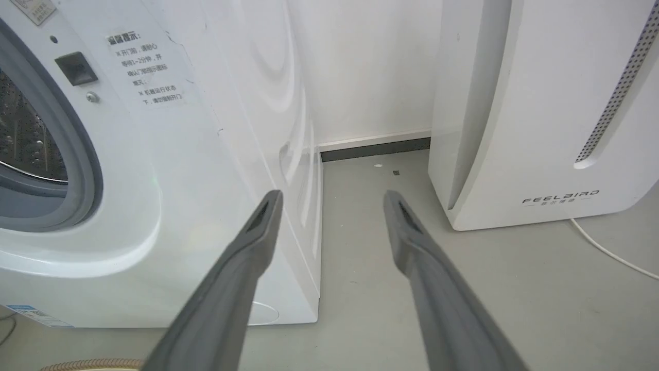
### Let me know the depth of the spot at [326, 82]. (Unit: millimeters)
From the lens, the spot at [326, 82] is about 680 mm away.

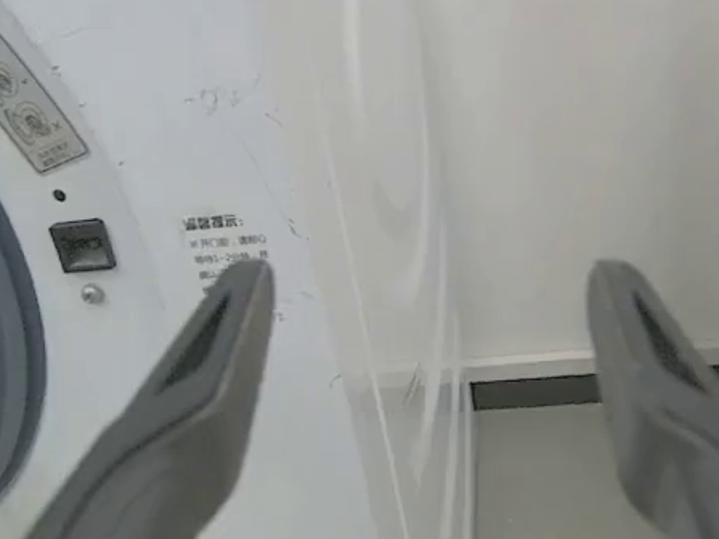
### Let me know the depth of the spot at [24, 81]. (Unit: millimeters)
From the lens, the spot at [24, 81] is about 302 mm away.

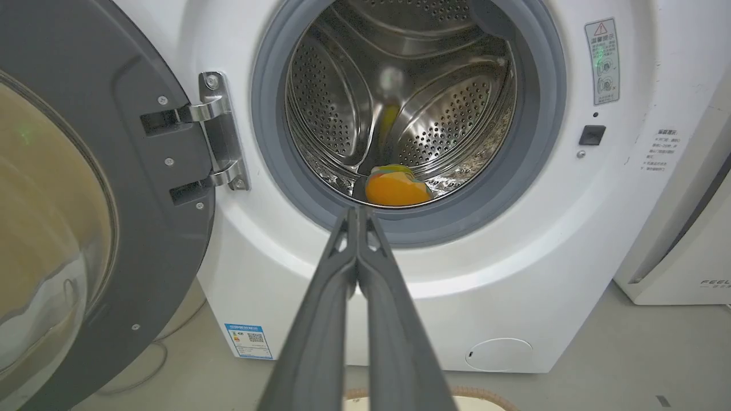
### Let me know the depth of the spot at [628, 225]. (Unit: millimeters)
From the lens, the spot at [628, 225] is about 330 mm away.

